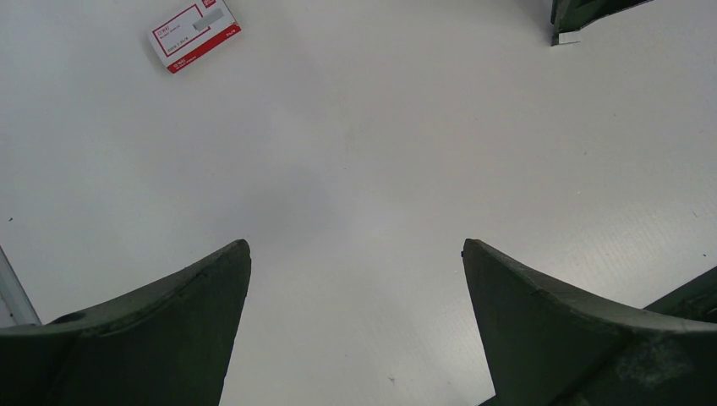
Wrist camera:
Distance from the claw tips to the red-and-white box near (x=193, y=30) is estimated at 25.3 cm.
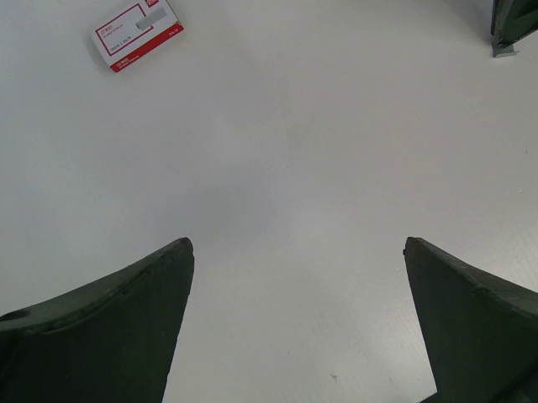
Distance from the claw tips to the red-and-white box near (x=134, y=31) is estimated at 25.2 cm.
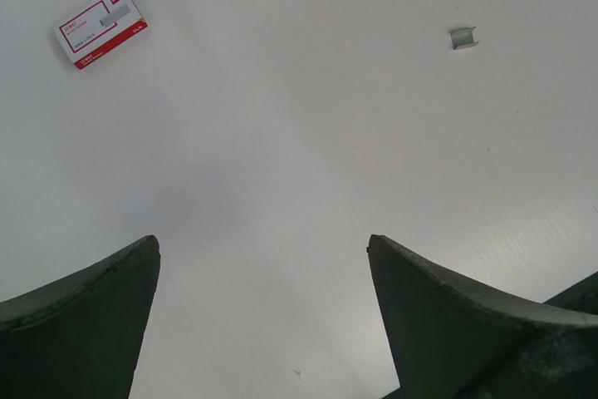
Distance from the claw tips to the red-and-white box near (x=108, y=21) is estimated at 25.0 cm.
